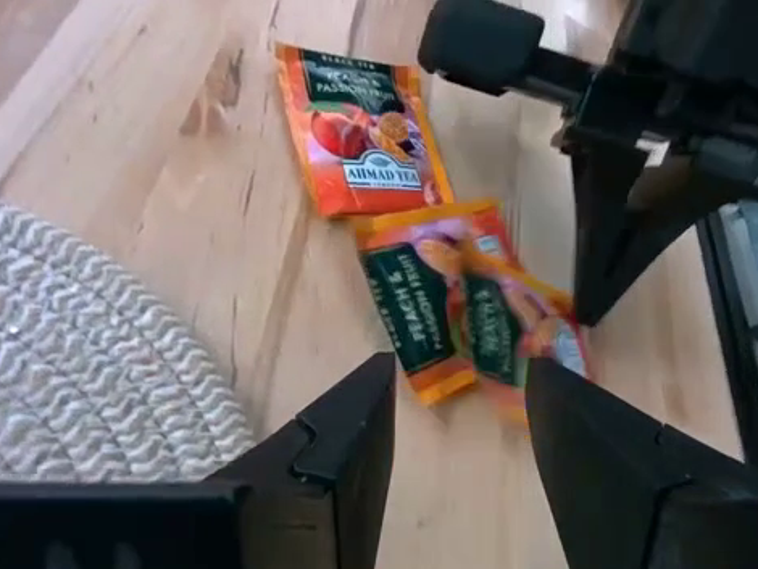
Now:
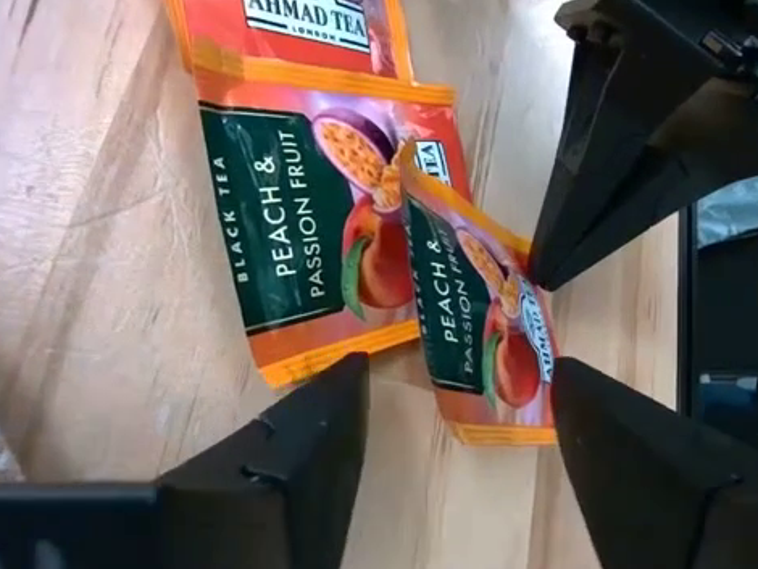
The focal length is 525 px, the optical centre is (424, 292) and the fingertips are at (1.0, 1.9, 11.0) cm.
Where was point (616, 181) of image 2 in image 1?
[616, 234]
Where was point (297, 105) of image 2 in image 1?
[404, 237]
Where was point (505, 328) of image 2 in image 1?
[537, 351]
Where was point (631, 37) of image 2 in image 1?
[591, 147]
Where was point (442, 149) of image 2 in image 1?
[496, 239]
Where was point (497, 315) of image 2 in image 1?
[530, 341]
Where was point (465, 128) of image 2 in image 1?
[507, 223]
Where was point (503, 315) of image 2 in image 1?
[537, 342]
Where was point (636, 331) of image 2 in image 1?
[676, 364]
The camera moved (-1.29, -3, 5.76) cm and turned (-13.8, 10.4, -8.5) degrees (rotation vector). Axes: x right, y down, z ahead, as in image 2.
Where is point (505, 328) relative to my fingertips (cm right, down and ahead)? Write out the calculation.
In image 1: (537, 351)
Lens distortion: small
With the camera's turn undone = (537, 351) rotated by (13.8, -10.4, 8.5) degrees = (439, 233)
Shift in y = 233 - 328 = -95 px
Pixels from centre = 233 - 292 = -59 px
Depth = (focal length × move down - pixels from centre × move ahead) / shift = (525 × (-3) - (-59) × 5.76) / (-95) = (-1575 - (-339.84)) / (-95) = -1235.16 / (-95) = 13.0 cm
Right of the camera = (x - centre x) × depth / focal length = (505 - 424) × 13.0 / 525 = 2.0 cm
Down from the camera = (y - centre y) × depth / focal length = (328 - 292) × 13.0 / 525 = 0.9 cm
From the fingertips = (right, down, depth) - fingertips = (2.0, 0.9, 13.0) - (1.0, 1.9, 11.0) = (1.0, -1.0, 2.0) cm
If I closed now, would that point be between the fingertips? no
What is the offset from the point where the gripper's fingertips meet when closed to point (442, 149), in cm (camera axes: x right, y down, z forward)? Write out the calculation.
In image 1: (496, 239)
Lens distortion: small
With the camera's turn undone = (496, 239) rotated by (13.8, -10.4, 8.5) degrees = (418, 112)
Shift in y = 112 - 149 = -37 px
Pixels from centre = 112 - 292 = -180 px
Depth = (focal length × move down - pixels from centre × move ahead) / shift = (525 × (-3) - (-180) × 5.76) / (-37) = (-1575 - (-1036.8)) / (-37) = -538.2 / (-37) = 14.5 cm
Right of the camera = (x - centre x) × depth / focal length = (442 - 424) × 14.5 / 525 = 0.5 cm
Down from the camera = (y - centre y) × depth / focal length = (149 - 292) × 14.5 / 525 = -3.9 cm
From the fingertips = (right, down, depth) - fingertips = (0.5, -3.9, 14.5) - (1.0, 1.9, 11.0) = (-0.5, -5.8, 3.5) cm
If I closed now, would that point be between the fingertips? no
